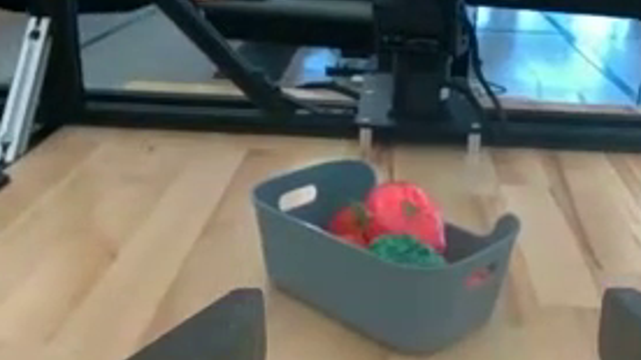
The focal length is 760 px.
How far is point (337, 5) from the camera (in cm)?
110.9
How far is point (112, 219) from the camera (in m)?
0.56
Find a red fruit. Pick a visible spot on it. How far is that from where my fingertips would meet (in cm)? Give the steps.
Where the fingertips would meet: pixel (445, 312), depth: about 10.9 cm
Red fruit: pixel (402, 210), depth: about 44.8 cm
Forward = object depth - fingertip depth = 44.8 - 10.9 = 33.9 cm
Right of the fingertips: about 0.7 cm
Down from the fingertips: about -0.3 cm
Total distance = sqrt(forward^2 + right^2 + down^2) = sqrt(33.9^2 + 0.7^2 + (-0.3)^2) = 33.9 cm
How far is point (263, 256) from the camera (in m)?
0.51
